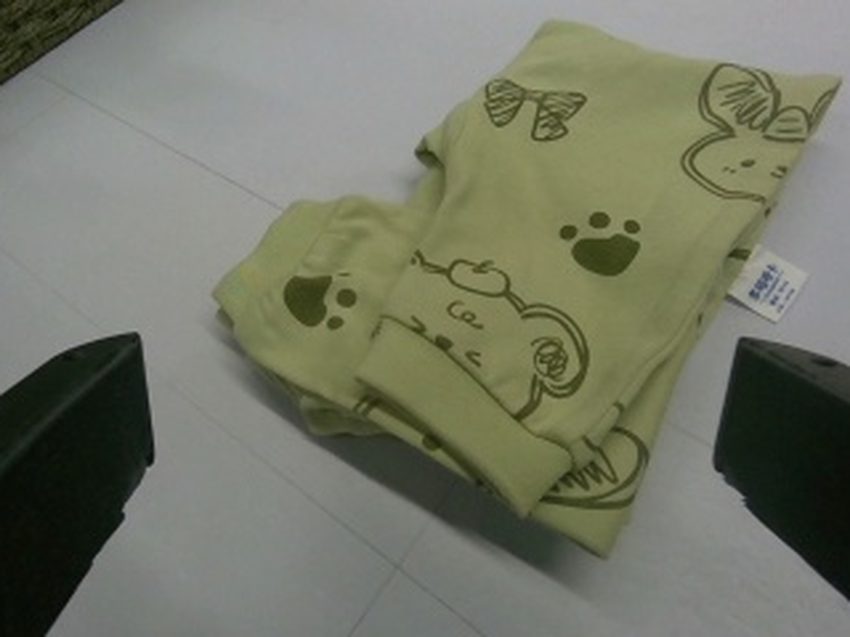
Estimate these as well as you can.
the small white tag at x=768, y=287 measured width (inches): 0.8
